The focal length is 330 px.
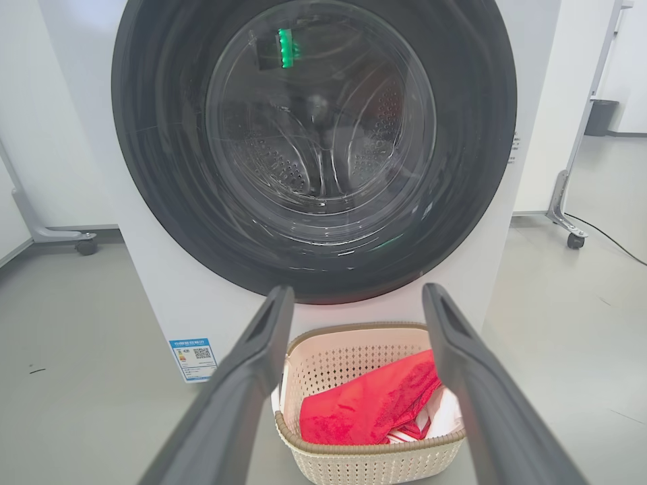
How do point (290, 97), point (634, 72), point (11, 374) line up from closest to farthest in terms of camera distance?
point (290, 97)
point (11, 374)
point (634, 72)

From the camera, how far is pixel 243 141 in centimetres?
45.1

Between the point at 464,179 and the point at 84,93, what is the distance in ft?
1.54

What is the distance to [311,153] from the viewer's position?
1.559 ft

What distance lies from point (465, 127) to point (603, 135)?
3419 millimetres

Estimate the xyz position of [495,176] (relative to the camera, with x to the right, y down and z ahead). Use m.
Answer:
(0.223, -0.085, 0.413)

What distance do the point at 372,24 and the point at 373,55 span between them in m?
0.03

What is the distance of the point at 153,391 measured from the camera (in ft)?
2.03

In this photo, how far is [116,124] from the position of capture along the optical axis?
39.0 centimetres

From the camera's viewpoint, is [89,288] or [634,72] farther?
[634,72]

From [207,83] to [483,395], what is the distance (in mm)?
429

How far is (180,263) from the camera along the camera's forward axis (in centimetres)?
50.3

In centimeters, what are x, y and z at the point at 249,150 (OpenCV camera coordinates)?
(-10.0, -12.5, 46.1)

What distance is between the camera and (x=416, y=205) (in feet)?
1.49

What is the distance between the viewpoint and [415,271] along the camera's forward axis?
474mm

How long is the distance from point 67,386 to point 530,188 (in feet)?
4.41

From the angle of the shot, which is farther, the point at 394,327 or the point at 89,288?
the point at 89,288

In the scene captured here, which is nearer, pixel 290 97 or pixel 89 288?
pixel 290 97

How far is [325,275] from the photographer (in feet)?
1.57

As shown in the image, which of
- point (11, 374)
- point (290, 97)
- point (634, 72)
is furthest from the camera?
point (634, 72)

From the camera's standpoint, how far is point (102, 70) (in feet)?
1.25

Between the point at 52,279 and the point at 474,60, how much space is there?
1108 millimetres

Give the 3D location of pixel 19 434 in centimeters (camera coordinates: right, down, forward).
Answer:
(-48.7, 30.9, 55.6)
